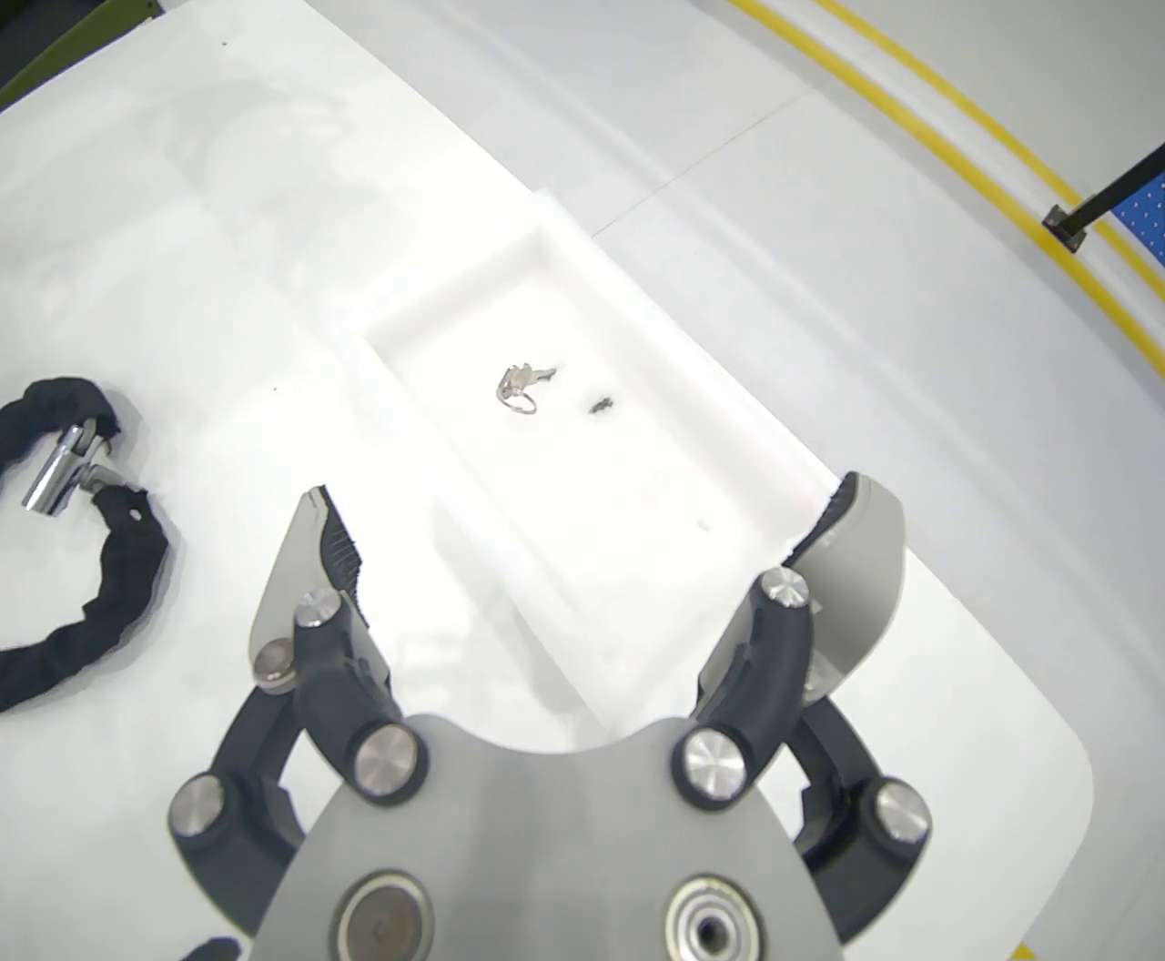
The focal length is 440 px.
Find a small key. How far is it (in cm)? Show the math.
Location: (521, 383)
Opposite edges: (511, 409), (532, 368)
Size in the image = sqrt((532 - 511)^2 + (409 - 368)^2) = 46 px
True size ≈ 3.0 cm
Distance from the camera = focal length * true size / size in the image = 440 * 3.0 / 46 = 28.7 cm
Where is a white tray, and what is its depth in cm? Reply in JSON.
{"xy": [632, 334], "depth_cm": 24.9}
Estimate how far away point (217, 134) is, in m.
0.32
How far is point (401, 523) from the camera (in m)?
0.26
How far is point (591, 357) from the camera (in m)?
0.27
